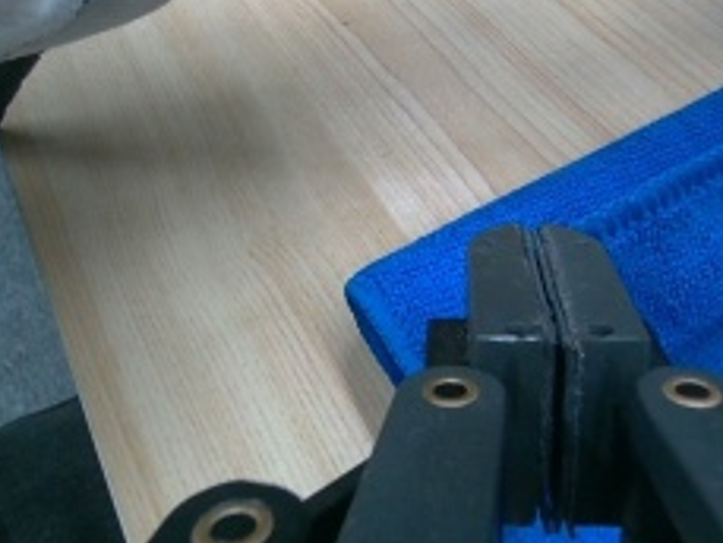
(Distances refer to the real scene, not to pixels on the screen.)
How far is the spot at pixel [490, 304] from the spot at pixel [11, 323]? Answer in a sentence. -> The distance from the spot at pixel [490, 304] to the spot at pixel [11, 323] is 101.9 cm.
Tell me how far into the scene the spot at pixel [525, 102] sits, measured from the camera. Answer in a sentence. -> Measured from the camera, the spot at pixel [525, 102] is 20.8 cm away.
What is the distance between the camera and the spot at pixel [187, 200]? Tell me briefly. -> The spot at pixel [187, 200] sits 20.9 cm from the camera.
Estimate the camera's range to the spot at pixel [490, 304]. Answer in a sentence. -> Relative to the camera, the spot at pixel [490, 304] sits at a depth of 8.3 cm.
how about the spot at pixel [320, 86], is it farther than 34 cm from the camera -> No
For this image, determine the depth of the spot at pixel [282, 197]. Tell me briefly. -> The spot at pixel [282, 197] sits 20.4 cm from the camera.
